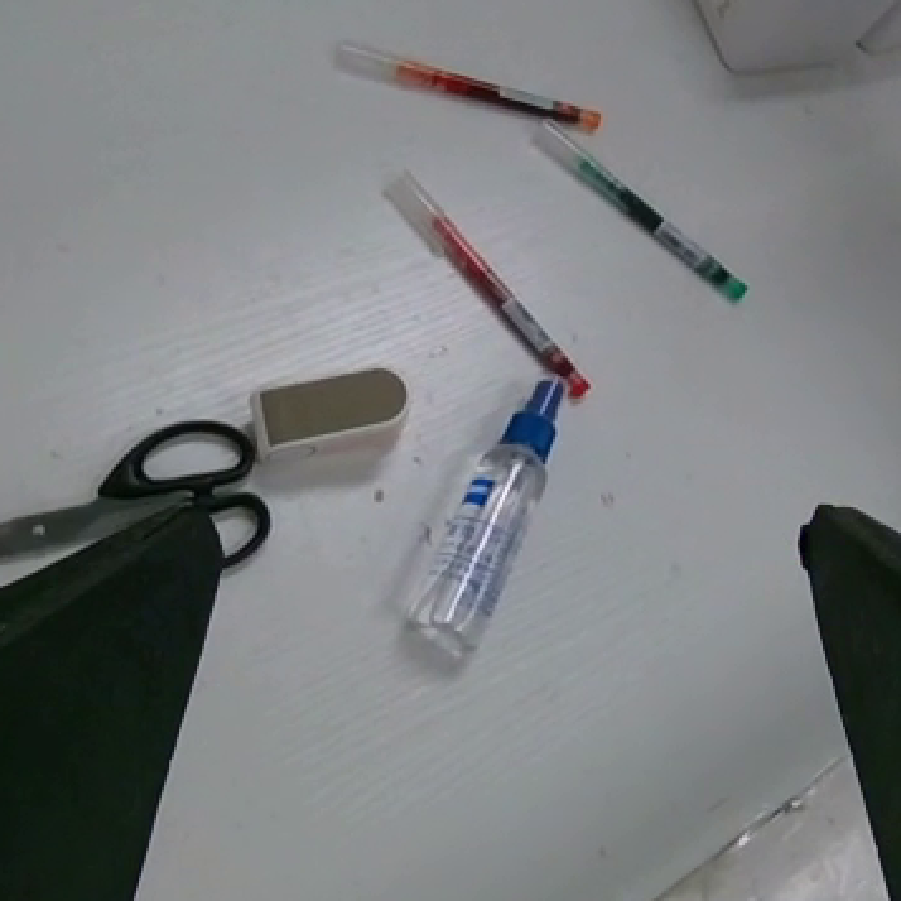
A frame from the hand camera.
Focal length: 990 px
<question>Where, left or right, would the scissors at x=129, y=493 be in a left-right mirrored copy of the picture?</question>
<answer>right</answer>
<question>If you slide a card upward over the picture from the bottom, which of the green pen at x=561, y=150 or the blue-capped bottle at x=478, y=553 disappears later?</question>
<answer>the green pen</answer>
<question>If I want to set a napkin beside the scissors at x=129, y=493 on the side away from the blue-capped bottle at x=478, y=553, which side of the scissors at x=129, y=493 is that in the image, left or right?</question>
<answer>left</answer>
